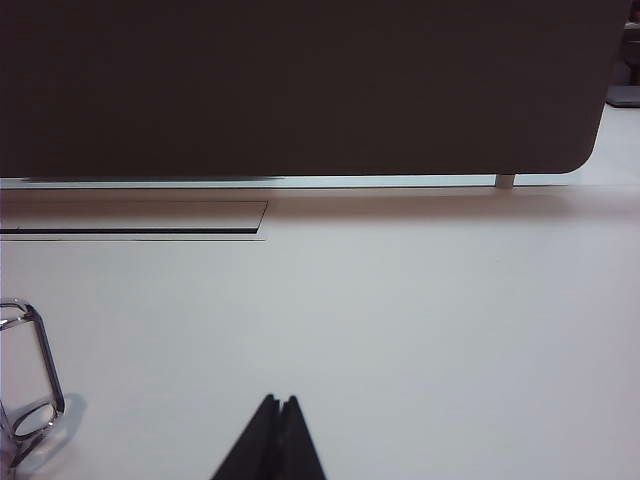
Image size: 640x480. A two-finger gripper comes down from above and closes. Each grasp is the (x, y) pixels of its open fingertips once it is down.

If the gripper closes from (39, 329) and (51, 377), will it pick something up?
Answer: Yes

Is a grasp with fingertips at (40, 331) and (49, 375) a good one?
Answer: Yes

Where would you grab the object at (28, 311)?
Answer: [[14, 362], [72, 343]]

